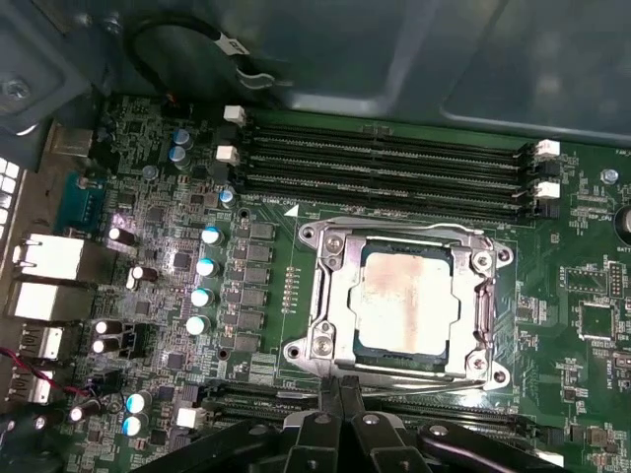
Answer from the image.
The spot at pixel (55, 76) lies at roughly 14cm from the camera.
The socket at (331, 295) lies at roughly 18cm from the camera.
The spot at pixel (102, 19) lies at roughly 15cm from the camera.
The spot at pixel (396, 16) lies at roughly 14cm from the camera.
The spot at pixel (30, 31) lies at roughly 12cm from the camera.
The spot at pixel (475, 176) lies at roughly 19cm from the camera.
